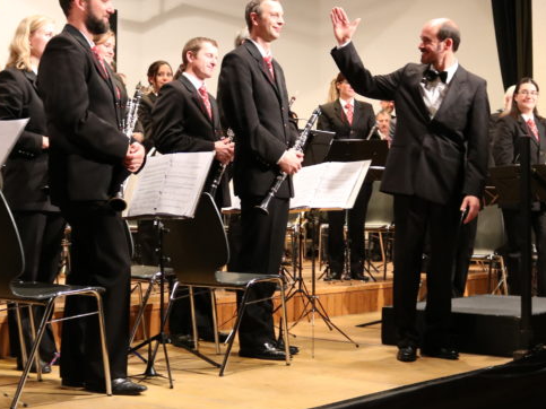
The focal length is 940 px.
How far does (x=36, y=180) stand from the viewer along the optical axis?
166 inches

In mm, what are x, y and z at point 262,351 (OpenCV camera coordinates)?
(-52, 717, 4608)

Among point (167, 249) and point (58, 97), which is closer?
point (58, 97)

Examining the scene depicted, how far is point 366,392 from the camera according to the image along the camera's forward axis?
3889mm

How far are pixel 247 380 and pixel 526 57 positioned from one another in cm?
674

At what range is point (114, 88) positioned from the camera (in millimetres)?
3703

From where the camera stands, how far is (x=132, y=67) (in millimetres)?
10722

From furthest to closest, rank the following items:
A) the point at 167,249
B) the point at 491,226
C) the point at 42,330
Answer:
the point at 491,226 → the point at 167,249 → the point at 42,330

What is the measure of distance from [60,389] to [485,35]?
796 centimetres

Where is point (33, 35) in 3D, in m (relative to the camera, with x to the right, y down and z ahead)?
(-1.18, -0.83, 4.54)

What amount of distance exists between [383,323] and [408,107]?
124 centimetres

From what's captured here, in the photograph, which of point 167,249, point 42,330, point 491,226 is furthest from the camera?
point 491,226

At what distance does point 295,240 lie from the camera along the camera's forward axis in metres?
5.61

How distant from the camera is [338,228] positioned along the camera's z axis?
7.23 m

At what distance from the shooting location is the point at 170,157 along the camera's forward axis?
378 centimetres

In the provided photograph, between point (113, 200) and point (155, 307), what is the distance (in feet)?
5.70

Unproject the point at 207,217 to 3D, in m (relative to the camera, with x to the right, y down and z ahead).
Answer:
(-0.29, 0.06, 4.22)

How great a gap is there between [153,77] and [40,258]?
3.56m

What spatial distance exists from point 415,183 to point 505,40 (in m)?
5.92

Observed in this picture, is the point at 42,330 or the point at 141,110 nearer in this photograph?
the point at 42,330

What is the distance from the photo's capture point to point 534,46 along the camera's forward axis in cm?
963

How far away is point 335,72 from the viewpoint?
1179 centimetres
